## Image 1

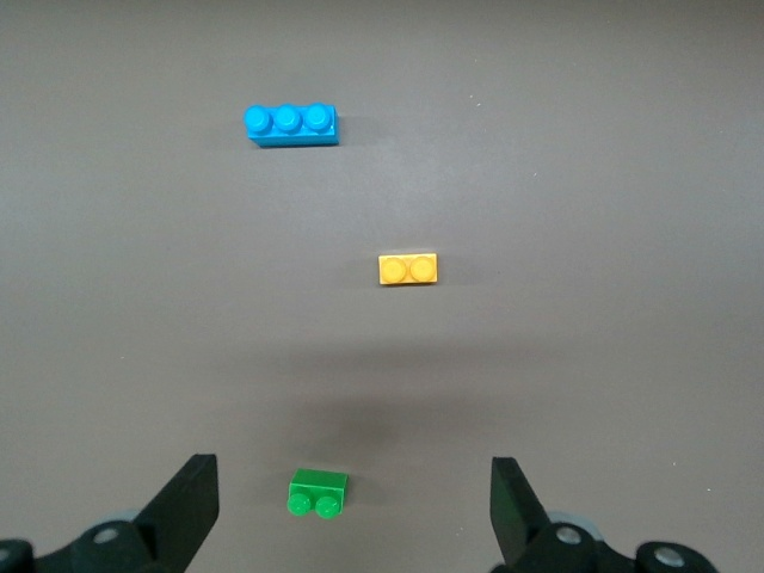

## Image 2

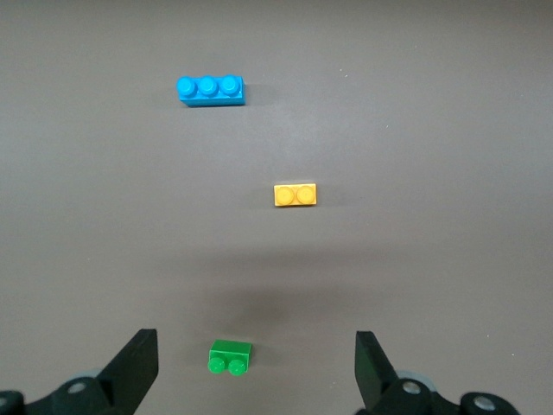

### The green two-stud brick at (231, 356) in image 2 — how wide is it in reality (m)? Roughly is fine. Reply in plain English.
I'd put it at 0.06m.

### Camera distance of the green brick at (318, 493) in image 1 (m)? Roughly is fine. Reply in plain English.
Estimated at 0.52m.

